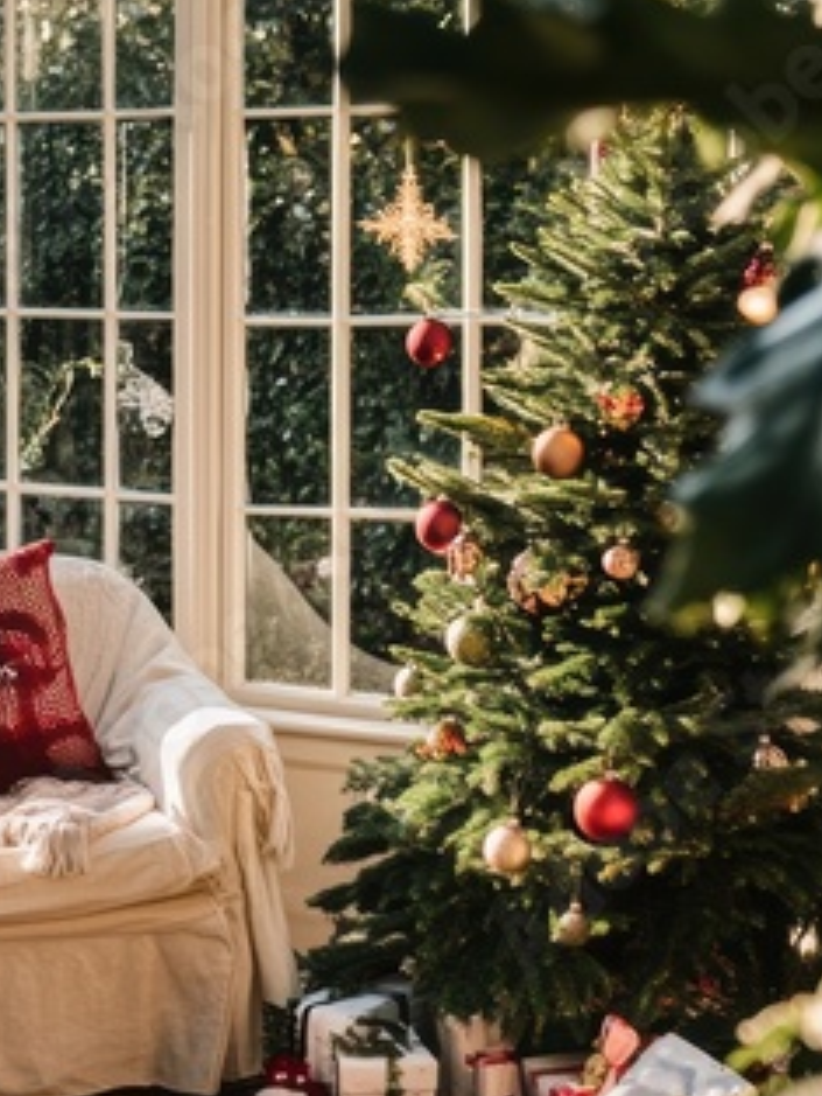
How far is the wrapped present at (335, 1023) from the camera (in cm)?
431.2
